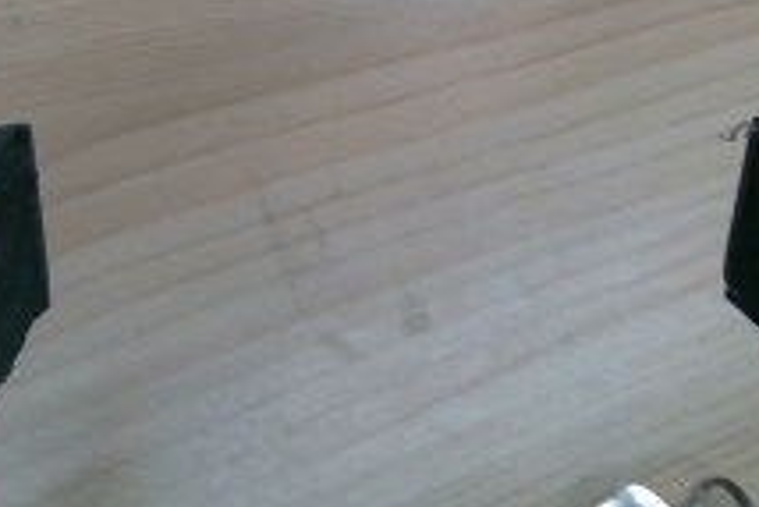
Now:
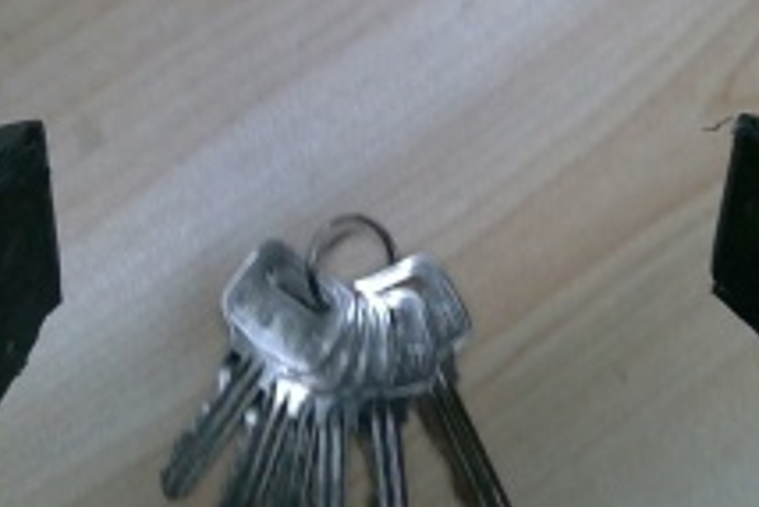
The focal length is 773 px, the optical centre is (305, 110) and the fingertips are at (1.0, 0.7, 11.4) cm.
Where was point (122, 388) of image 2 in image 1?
out of view
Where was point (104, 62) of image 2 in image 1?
[437, 245]
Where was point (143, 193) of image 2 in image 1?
[471, 394]
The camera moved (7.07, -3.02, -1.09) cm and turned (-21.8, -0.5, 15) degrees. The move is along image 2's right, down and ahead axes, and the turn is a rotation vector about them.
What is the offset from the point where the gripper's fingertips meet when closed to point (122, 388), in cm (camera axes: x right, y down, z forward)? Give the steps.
Same point in image 1: out of view, so can't triangulate
Depth by eye ≈ 15.1 cm
Right of the camera = (x - centre x) · depth / focal length = (122 - 305) · 15.1 / 773 = -3.6 cm
Down from the camera = (y - centre y) · depth / focal length = (388 - 110) · 15.1 / 773 = 5.4 cm
From the fingertips = (right, down, depth) - fingertips = (-3.6, 5.4, 15.1) - (1.0, 0.7, 11.4) = (-4.6, 4.7, 3.7) cm
Between the fingers? no
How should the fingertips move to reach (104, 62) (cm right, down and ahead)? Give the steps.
Same point in image 1: (437, 245)
Lens distortion: small
Without the rotation = (437, 245) rotated by (21.8, 0.5, -15) degrees = (438, -90)
Parallax in x = 438 - 104 = 334 px
Pixels from centre = 438 - 305 = 133 px
Depth = (focal length · move right - pixels from centre · move ahead) / parallax = (773 · 7.07 - 133 · (-1.09)) / 334 = (5465.11 - (-144.97)) / 334 = 5610.08 / 334 = 16.8 cm
Right of the camera = (x - centre x) · depth / focal length = (104 - 305) · 16.8 / 773 = -4.4 cm
Down from the camera = (y - centre y) · depth / focal length = (62 - 110) · 16.8 / 773 = -1.0 cm
From the fingertips = (right, down, depth) - fingertips = (-4.4, -1.0, 16.8) - (1.0, 0.7, 11.4) = (-5.4, -1.7, 5.4) cm
Between the fingers? no
